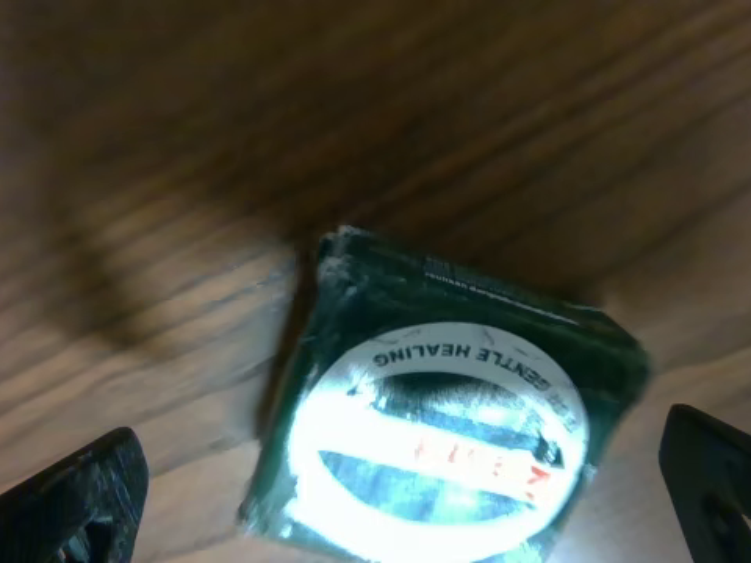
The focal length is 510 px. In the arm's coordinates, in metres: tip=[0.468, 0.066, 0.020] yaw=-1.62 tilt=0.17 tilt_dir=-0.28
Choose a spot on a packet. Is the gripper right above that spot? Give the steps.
Packet: at (465, 382)
Going straight down, the gripper lands at: (388, 458)
Gap right in the picture ≈ 0.014 m
Gap up in the picture ≈ 0.016 m
Picture right, in the arm's axes = (cos(yaw), sin(yaw)) = (cos(-1.62), sin(-1.62)) = (-0.049, -0.999)
Picture up, in the arm's axes = (-sin(yaw), cos(yaw)) = (0.999, -0.049)
Move = gap right × picture right + gap up × picture up = 0.014 × (-0.049, -0.999) + 0.016 × (0.999, -0.049) = (0.015, -0.015) m
Goal = tip + move = (0.468, 0.066) + (0.015, -0.015) = (0.483, 0.051) m
Length of the move = √(0.015² + (-0.015)²) = 0.021 m
Lined up (within 0.02 m)? 0.021 ≥ 0.02, so no
